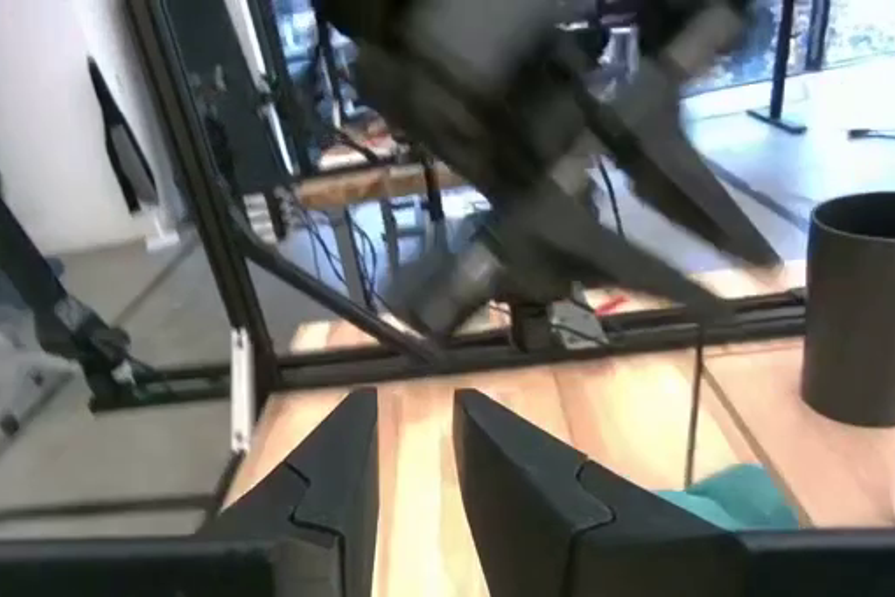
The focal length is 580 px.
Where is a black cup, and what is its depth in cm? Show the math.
Location: (890, 218)
Edges: (870, 194), (870, 425)
Size in pixels = 425 - 194 = 231 px
Actual size: about 14.3 cm
Depth = focal length * actual size / size in pixels = 580 * 14.3 / 231 = 35.9 cm
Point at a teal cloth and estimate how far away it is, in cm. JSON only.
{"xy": [734, 499], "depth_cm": 47.9}
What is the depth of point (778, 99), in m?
4.094
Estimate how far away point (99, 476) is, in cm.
210.7
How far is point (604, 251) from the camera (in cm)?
20.7
